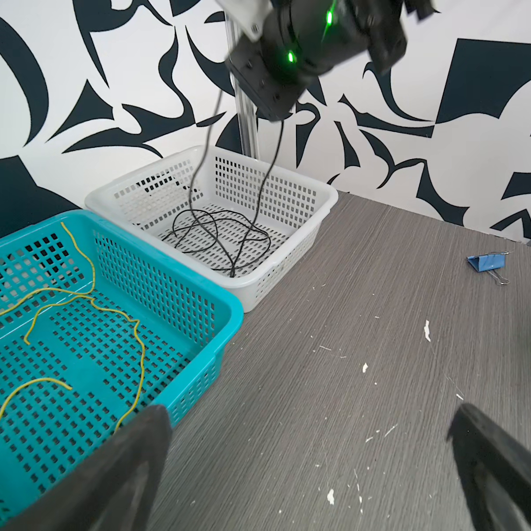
The approach depth from the fingertips to the teal basket near (233, 312) is about 0.197 m.
To line the gripper up with the teal basket near (233, 312), it needs to move 0.075 m left.
